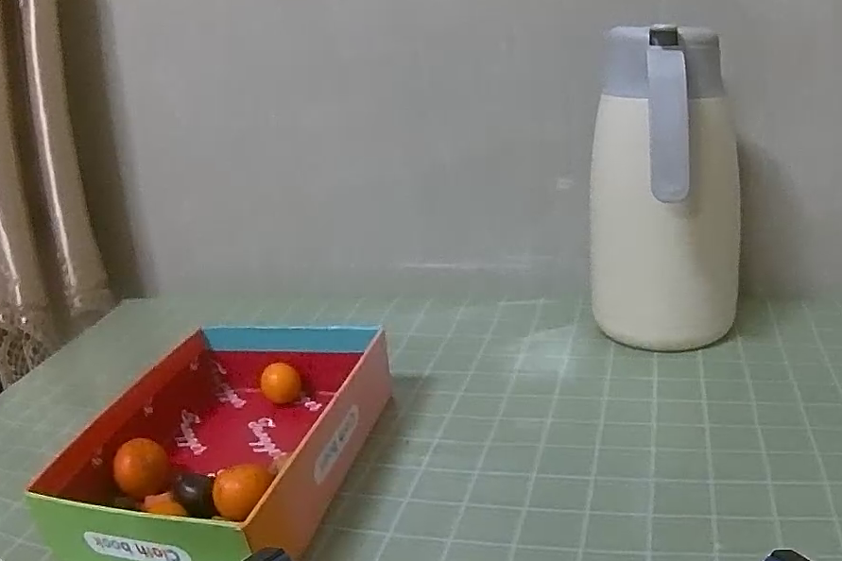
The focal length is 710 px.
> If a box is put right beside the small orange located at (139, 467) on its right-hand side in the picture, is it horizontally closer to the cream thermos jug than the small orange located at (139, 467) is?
yes
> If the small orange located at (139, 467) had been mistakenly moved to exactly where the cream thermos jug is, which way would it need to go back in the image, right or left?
left
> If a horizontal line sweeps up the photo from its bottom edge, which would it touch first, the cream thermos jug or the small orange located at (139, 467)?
the small orange
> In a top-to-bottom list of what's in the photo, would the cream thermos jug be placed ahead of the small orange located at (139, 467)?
yes
